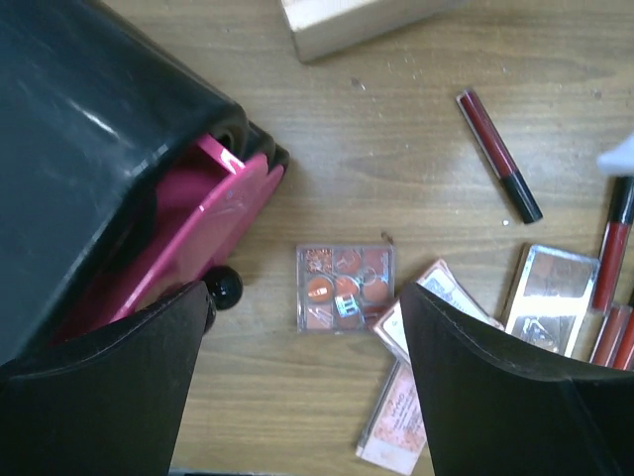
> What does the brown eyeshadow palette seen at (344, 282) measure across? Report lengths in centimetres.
6.9 centimetres
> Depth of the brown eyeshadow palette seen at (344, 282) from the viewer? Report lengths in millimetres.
280 millimetres
